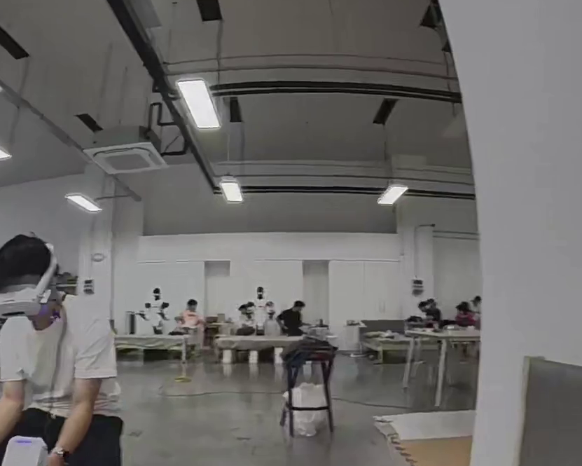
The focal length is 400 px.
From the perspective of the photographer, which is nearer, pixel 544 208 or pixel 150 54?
pixel 544 208

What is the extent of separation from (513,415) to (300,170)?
9.887 meters

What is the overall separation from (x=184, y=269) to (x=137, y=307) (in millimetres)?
1434

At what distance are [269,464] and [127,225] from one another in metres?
8.095

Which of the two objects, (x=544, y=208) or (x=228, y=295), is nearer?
(x=544, y=208)

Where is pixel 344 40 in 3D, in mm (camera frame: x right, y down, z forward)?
(936, -3225, 6231)

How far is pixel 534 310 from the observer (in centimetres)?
110.2

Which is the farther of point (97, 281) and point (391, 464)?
point (97, 281)

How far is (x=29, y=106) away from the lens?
17.511 feet

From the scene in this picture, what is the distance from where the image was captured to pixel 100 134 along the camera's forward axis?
538.1 cm

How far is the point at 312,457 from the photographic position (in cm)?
239.2

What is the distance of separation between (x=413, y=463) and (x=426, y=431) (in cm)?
77.3

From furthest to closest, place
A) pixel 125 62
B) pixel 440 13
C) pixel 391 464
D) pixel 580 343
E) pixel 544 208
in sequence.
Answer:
1. pixel 125 62
2. pixel 440 13
3. pixel 391 464
4. pixel 544 208
5. pixel 580 343

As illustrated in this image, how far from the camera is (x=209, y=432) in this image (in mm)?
2880

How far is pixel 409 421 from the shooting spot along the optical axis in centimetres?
313.7

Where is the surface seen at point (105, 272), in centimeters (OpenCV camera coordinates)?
(-457.3, 84.1, 912.2)

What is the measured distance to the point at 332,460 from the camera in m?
2.320

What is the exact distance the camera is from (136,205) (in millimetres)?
9300

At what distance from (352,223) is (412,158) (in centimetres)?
280.5

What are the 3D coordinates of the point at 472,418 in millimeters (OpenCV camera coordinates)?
(1737, 1614, 3185)

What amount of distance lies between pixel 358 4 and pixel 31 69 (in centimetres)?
552.6

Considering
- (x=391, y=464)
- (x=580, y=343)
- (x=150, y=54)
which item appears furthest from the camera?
(x=150, y=54)

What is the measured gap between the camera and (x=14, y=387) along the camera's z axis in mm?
1042
